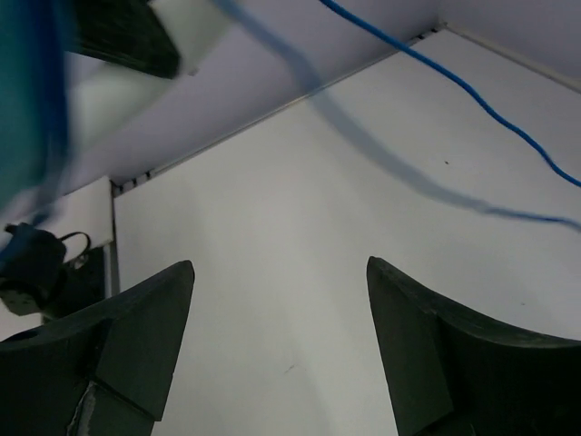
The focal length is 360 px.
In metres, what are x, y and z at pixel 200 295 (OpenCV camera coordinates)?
(-0.120, 0.097, 0.466)

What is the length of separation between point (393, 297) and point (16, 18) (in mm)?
180

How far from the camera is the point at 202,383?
393mm

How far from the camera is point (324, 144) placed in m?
0.576

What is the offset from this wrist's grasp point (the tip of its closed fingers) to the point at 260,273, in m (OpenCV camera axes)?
(-0.035, 0.049, 0.310)

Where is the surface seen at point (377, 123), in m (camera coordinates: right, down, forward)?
(0.135, -0.154, 0.571)

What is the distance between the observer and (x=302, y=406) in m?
0.349

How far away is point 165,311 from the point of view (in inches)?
4.54

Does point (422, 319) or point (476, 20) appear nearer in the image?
point (422, 319)

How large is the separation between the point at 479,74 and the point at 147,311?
64.2 centimetres

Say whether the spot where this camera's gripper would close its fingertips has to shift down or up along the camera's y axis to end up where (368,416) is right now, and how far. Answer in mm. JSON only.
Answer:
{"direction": "down", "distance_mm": 161}

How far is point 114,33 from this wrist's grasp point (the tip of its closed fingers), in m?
0.125

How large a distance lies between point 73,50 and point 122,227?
1.588 ft

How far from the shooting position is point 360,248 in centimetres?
43.9

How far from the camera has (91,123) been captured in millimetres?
180

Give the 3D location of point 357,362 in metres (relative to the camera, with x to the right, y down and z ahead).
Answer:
(0.065, 0.142, 0.359)

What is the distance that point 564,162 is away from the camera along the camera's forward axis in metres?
0.431

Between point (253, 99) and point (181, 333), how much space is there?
640mm

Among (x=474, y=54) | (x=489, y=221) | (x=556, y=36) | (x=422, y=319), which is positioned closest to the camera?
(x=422, y=319)

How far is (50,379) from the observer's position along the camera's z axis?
0.062 m

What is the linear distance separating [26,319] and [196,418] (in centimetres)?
34.1

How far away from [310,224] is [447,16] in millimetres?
517

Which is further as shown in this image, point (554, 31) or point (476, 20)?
point (476, 20)

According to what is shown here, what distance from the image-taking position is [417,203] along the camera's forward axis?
0.456 meters

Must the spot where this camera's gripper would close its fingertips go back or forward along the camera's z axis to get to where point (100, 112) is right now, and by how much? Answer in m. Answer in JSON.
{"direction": "forward", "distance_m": 0.030}

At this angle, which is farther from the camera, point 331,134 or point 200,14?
point 331,134

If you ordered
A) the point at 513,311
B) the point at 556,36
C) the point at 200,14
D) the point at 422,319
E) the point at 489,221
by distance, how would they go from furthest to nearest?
the point at 556,36
the point at 489,221
the point at 513,311
the point at 200,14
the point at 422,319
